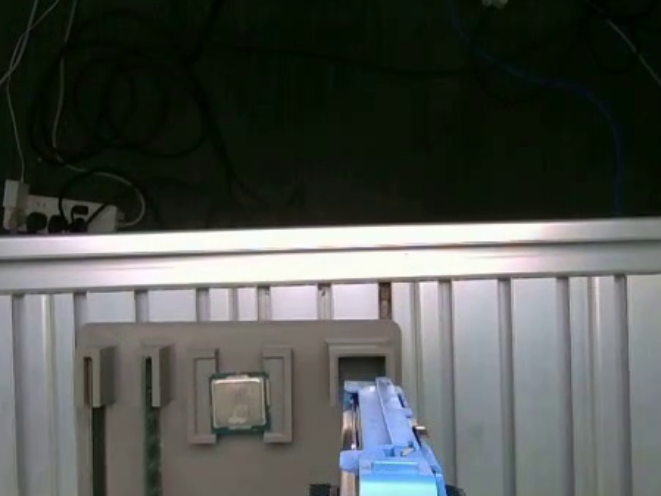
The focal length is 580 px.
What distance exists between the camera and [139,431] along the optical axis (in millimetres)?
361

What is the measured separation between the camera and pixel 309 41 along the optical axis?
48.74 inches

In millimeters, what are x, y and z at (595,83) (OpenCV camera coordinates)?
(568, -353, 1242)

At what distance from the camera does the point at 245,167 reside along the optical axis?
122.3 centimetres

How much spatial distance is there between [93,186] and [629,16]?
118.9 centimetres

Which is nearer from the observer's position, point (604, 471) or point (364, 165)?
point (604, 471)

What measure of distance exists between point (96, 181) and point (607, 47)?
1.115 metres

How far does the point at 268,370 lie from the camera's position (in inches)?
14.18

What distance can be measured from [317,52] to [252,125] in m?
0.205

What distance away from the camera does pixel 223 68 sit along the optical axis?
1.235 m

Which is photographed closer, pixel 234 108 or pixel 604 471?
pixel 604 471

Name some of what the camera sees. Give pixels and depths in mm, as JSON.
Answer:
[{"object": "small square chip", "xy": [239, 405], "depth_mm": 356}, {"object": "ribbed metal tabletop", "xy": [648, 423], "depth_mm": 375}, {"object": "empty rectangular pocket", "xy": [361, 365], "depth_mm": 367}]

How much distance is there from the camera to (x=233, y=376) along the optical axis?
1.176 feet

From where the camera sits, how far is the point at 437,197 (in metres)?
1.222

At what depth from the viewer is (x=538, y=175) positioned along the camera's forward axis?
1.229m

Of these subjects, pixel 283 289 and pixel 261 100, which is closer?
pixel 283 289

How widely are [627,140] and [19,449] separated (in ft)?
4.125

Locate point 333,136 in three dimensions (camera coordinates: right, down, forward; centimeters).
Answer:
(0.7, -23.1, 122.8)
